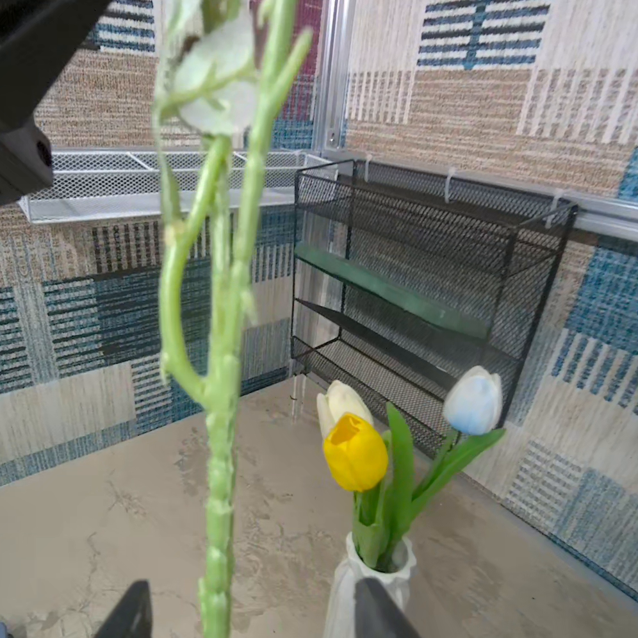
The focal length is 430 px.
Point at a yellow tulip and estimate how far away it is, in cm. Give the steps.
Pixel: (353, 446)
Endpoints: (331, 431), (380, 480)
Apparent span = √((380 − 331)² + (480 − 431)²) = 69 px
Real span ≈ 3.9 cm
Depth = focal length × real span ÷ apparent span = 430 × 3.9 ÷ 69 = 24.3 cm
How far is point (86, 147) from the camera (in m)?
0.55
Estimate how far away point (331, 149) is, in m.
0.73
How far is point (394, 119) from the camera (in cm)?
64.6
